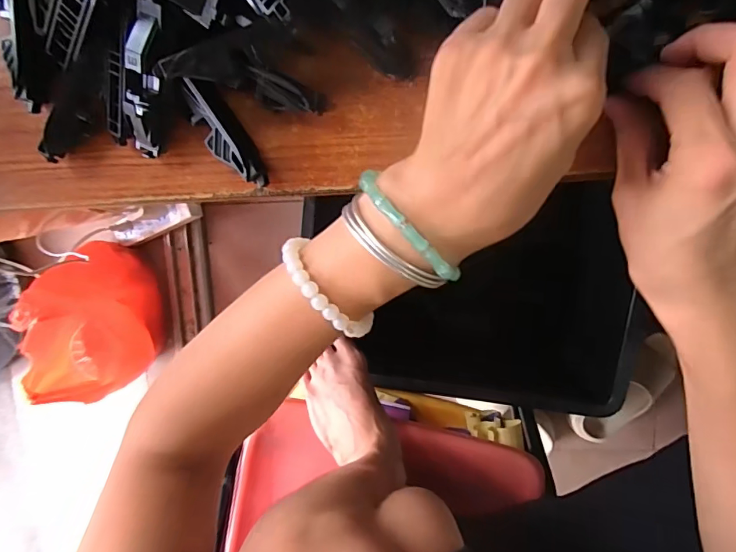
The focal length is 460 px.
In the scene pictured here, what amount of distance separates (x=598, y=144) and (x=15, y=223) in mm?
831

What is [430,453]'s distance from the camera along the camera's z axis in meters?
0.498

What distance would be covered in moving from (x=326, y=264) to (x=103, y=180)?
6.29 inches

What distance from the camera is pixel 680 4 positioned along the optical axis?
22.1 centimetres

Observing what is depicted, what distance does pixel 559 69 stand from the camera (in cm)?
16.9

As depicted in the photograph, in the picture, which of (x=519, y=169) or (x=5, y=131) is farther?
(x=5, y=131)

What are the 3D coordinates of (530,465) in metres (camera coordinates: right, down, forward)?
(0.174, 0.203, 0.488)

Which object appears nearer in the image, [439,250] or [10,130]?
[439,250]

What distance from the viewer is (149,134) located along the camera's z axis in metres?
0.255

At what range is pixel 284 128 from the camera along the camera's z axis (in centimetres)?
26.6

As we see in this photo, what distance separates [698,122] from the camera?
18.5 centimetres

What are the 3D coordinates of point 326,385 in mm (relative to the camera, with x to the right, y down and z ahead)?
(-44, 116, 492)

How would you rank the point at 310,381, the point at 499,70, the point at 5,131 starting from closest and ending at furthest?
the point at 499,70 → the point at 5,131 → the point at 310,381

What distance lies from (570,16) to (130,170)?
0.242 m

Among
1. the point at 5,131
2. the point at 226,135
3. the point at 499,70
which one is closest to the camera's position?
the point at 499,70

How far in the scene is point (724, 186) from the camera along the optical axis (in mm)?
180

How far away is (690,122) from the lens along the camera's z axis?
0.187m

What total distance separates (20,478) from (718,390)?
54.11 inches

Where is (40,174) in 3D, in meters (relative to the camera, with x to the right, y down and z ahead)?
(-0.195, -0.061, 0.280)

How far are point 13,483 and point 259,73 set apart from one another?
1286mm

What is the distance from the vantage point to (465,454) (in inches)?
19.59

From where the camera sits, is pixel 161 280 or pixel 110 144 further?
pixel 161 280

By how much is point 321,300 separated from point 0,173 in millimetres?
224
